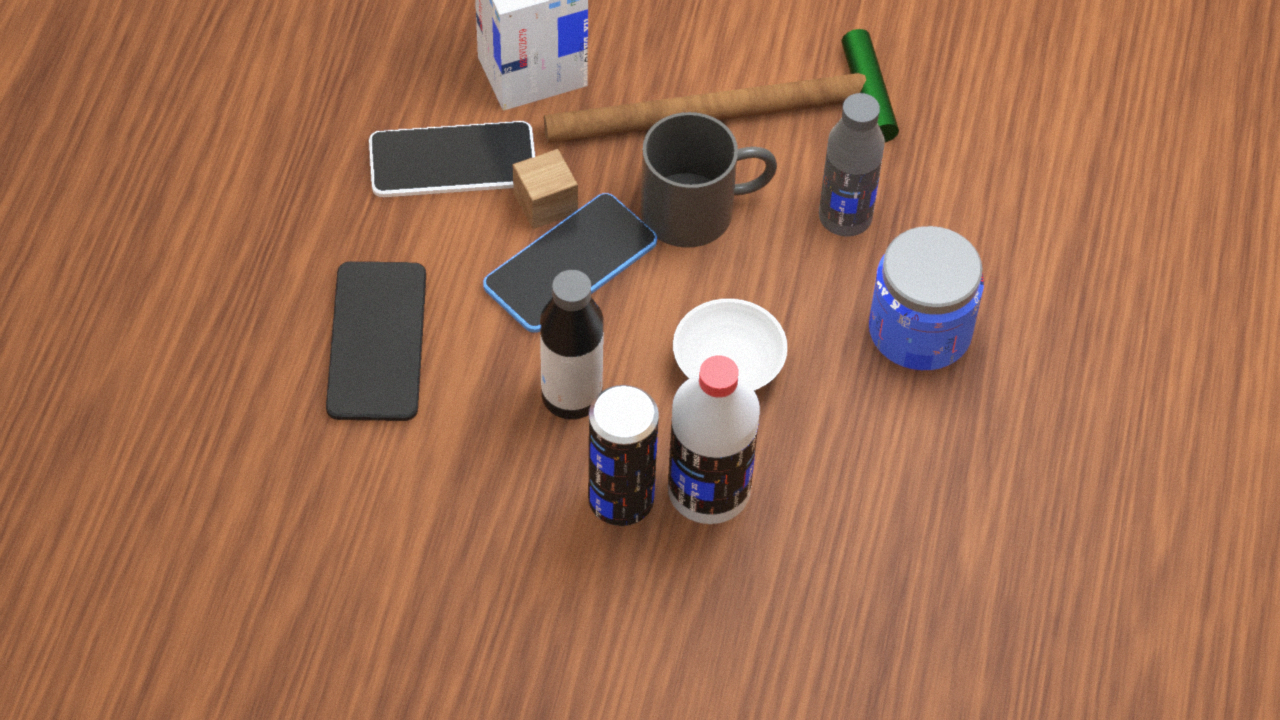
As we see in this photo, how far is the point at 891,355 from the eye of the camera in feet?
7.18

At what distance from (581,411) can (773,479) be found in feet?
0.55

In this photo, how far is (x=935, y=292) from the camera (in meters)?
2.12

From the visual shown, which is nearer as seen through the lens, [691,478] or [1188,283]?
[691,478]

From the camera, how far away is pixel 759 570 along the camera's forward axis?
2089 mm

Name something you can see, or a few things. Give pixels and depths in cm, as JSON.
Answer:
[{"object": "jar", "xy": [926, 298], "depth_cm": 212.0}]

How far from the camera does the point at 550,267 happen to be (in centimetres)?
223.6

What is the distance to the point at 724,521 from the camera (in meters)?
2.11

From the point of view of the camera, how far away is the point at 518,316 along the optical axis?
220.8 centimetres

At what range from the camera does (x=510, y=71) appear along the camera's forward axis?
2296 millimetres

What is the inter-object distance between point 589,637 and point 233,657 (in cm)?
27.5

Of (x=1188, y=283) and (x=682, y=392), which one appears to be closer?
(x=682, y=392)

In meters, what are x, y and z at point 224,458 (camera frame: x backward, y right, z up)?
(-2.135, -0.336, -0.080)

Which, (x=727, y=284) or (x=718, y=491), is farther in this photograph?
(x=727, y=284)

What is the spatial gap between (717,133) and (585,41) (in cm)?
15.6

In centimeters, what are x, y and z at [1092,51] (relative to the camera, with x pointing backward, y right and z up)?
(-239.0, 41.0, 27.9)

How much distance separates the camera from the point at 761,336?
2.20 meters

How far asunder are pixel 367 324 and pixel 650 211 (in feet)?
0.85
